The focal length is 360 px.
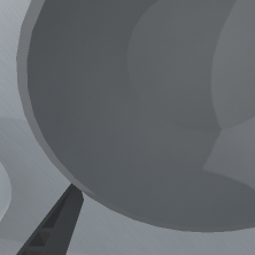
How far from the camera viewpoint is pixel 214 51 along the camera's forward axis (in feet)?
0.445

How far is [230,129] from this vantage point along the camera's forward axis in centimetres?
15.4

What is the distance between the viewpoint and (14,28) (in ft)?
0.494

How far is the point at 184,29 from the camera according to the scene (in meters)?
0.133

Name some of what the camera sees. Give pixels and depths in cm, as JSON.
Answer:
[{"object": "bowl", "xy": [209, 71], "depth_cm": 14.1}]

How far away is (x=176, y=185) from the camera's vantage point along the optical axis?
0.155 meters

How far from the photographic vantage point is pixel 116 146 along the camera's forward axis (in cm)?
15.3

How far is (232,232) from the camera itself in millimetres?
200
